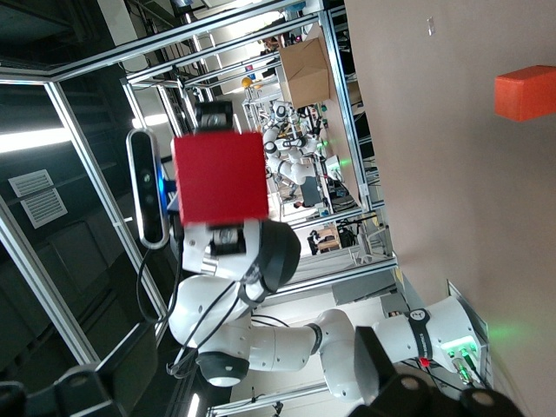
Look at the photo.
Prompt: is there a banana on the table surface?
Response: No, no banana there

Prompt: The red block located at (x=219, y=180) or the point at (x=312, y=342), farther from camera? Use a full sentence.
Response: Comparing the point at (x=312, y=342) and the red block located at (x=219, y=180), the more distant object is the point at (x=312, y=342).

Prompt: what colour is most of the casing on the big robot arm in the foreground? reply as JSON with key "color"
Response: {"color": "white"}

Prompt: Please tell me the depth of the point at (x=241, y=298) as seen from the camera. Use a full sentence.
Response: The image puts the point at (x=241, y=298) at a depth of 16.2 in.

Prompt: From this vantage point, how far off is the point at (x=476, y=217)? Use a full sentence.
Response: In camera coordinates, the point at (x=476, y=217) has a depth of 26.7 in.

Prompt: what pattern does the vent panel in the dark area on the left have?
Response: It has a row of parallel slats.

